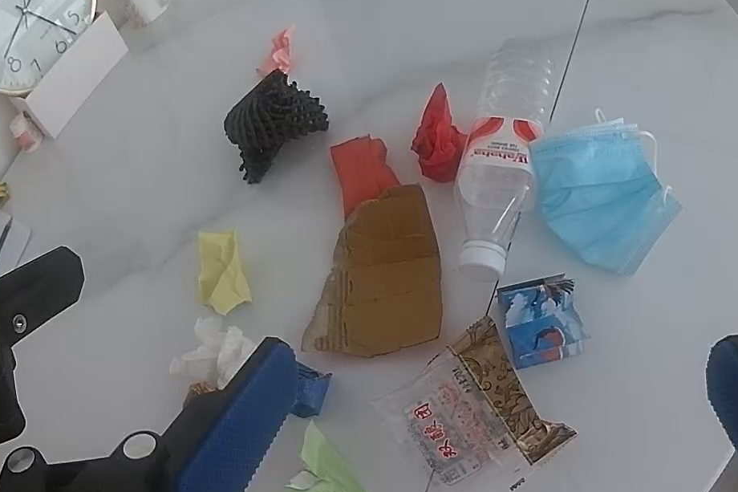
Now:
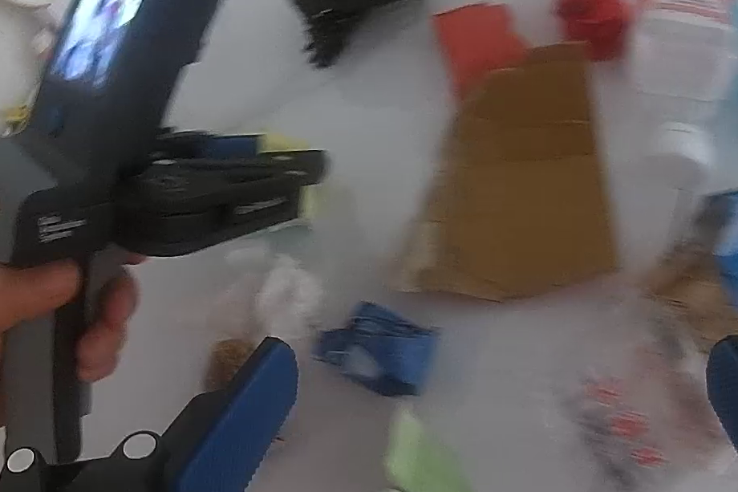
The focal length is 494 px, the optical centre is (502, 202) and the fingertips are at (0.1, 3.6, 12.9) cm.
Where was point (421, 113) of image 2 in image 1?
[323, 223]
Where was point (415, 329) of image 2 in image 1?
[316, 374]
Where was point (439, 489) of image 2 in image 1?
[335, 474]
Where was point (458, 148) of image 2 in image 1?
[344, 254]
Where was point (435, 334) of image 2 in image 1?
[329, 377]
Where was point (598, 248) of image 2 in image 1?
[429, 322]
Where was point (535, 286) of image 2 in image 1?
[388, 347]
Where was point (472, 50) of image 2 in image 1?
[354, 180]
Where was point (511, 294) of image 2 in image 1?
[375, 353]
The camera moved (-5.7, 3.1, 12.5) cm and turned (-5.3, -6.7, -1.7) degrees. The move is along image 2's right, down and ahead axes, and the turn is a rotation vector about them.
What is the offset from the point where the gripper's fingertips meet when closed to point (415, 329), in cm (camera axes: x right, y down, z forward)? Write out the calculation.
Match in image 1: (316, 374)
Lens distortion: too large to triangulate
Depth by eye: about 20.8 cm
Right of the camera: about -3.8 cm
Down from the camera: about 5.5 cm
Offset = (right, down, depth) - fingertips = (-3.8, 5.5, 20.8) - (0.1, 3.6, 12.9) = (-3.9, 1.9, 7.9) cm
Is that point where the fingertips would close? no
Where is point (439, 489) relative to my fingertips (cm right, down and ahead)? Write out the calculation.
Match in image 1: (335, 474)
Lens distortion: too large to triangulate
Depth by eye: about 17.3 cm
Right of the camera: about -2.5 cm
Down from the camera: about 11.5 cm
Offset = (right, down, depth) - fingertips = (-2.5, 11.5, 17.3) - (0.1, 3.6, 12.9) = (-2.6, 7.9, 4.4) cm
Is that point where the fingertips would close? no
